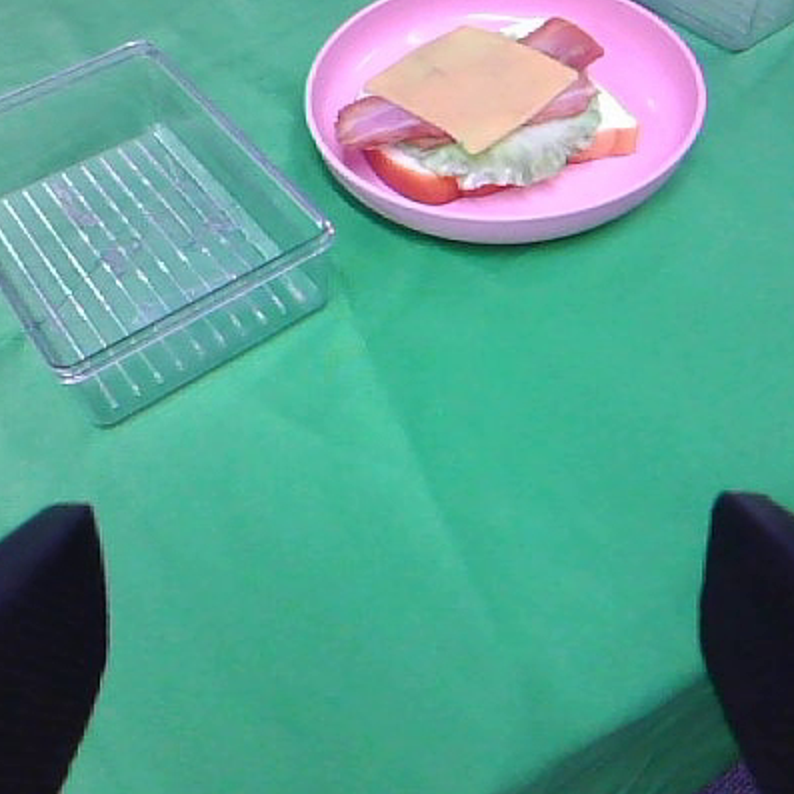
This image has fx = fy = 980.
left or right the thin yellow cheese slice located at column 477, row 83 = Right
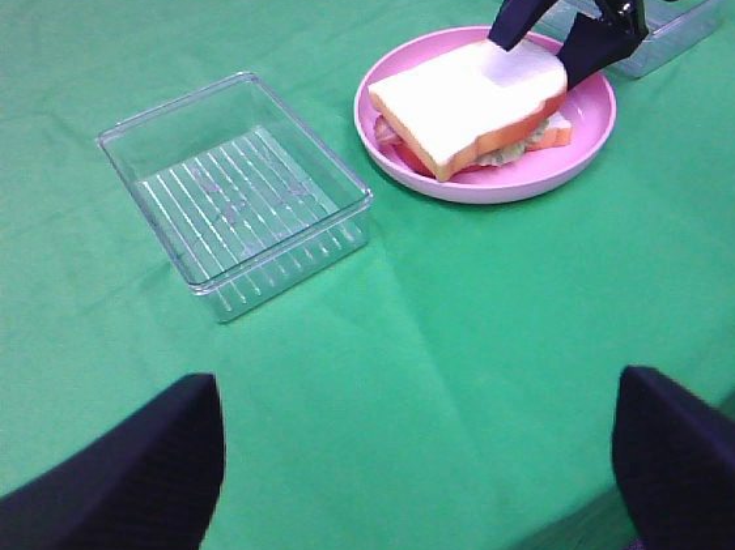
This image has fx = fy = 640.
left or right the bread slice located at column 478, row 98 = Right
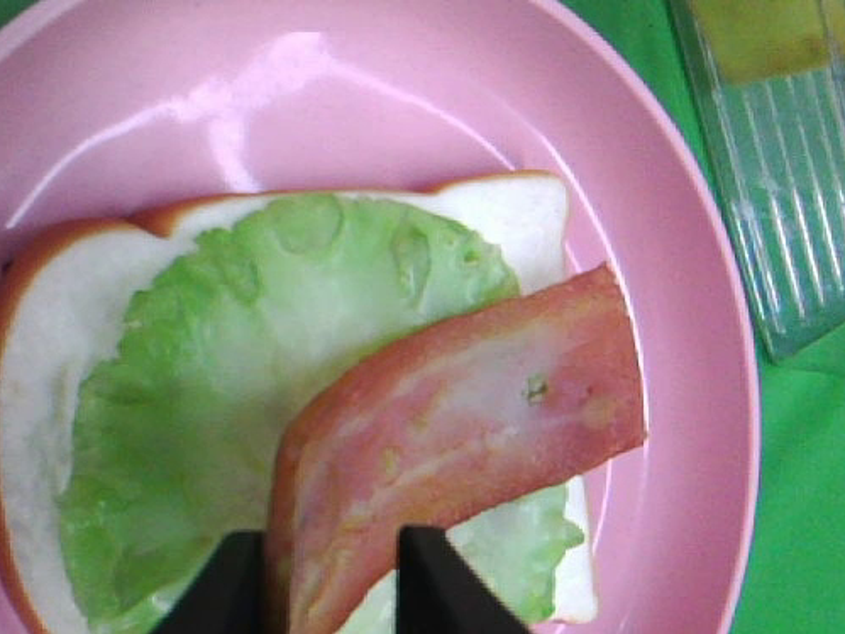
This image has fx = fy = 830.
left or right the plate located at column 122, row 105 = Left
